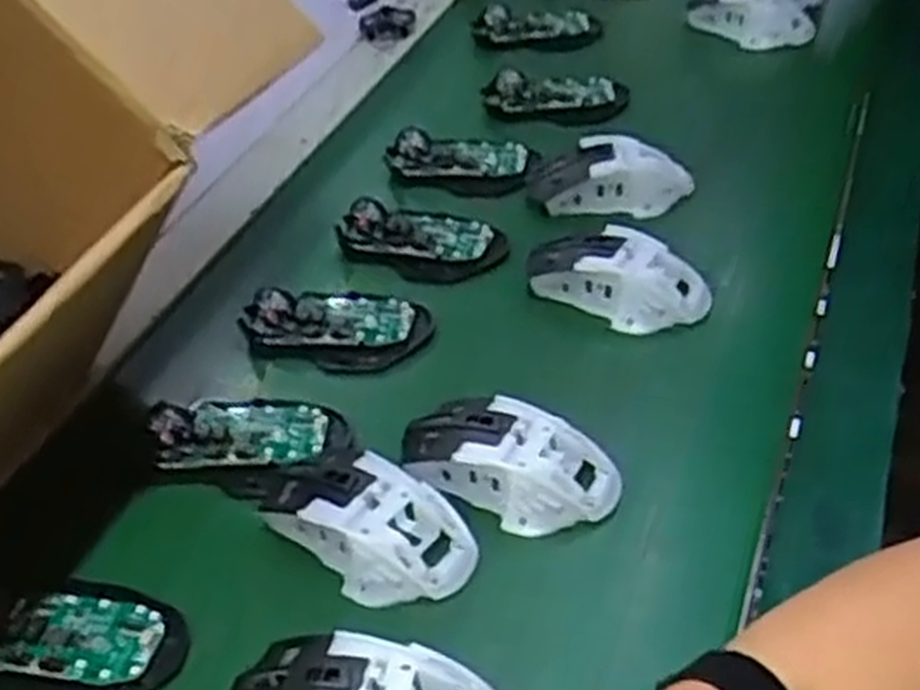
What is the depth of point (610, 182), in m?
0.709
